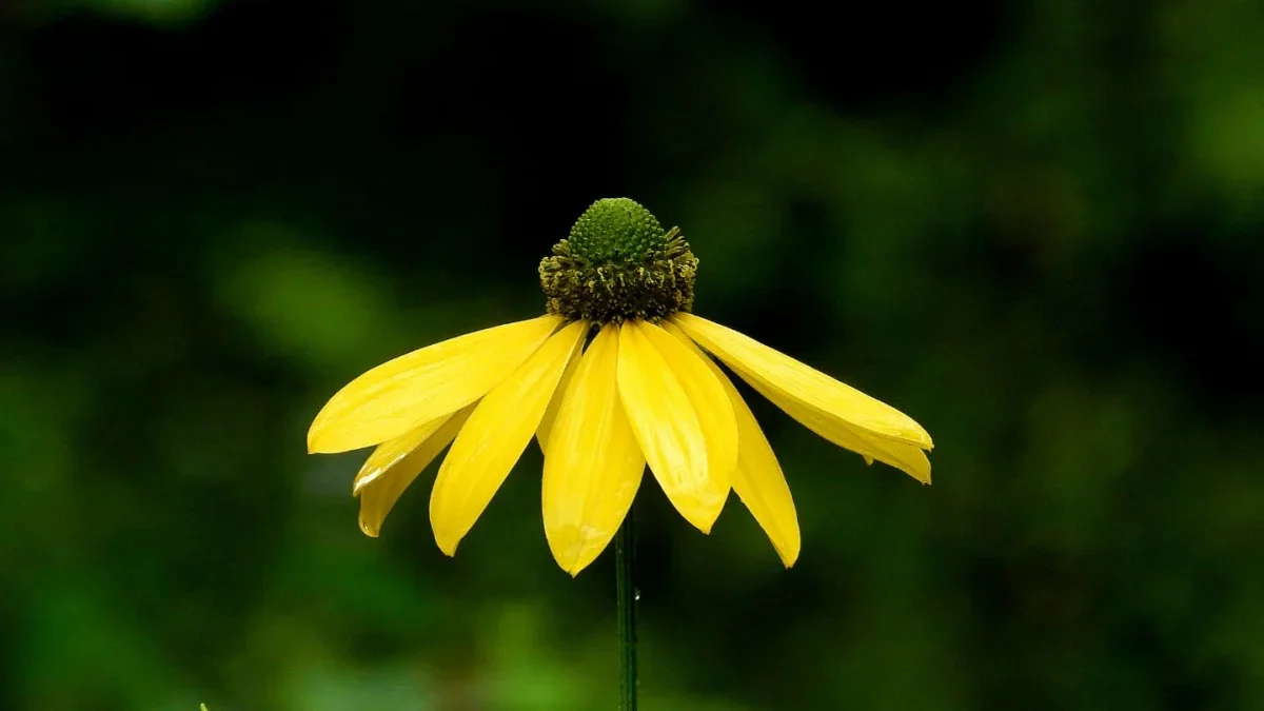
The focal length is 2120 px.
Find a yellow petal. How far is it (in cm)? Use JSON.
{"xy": [802, 383], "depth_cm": 26.8}
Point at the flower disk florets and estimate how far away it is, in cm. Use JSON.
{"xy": [618, 268], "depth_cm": 29.0}
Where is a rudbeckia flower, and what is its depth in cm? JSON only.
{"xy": [600, 401], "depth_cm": 26.3}
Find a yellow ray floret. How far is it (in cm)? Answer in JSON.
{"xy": [423, 386], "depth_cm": 26.5}
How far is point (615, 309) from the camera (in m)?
0.286
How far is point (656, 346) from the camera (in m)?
0.276
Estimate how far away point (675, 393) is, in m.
0.259
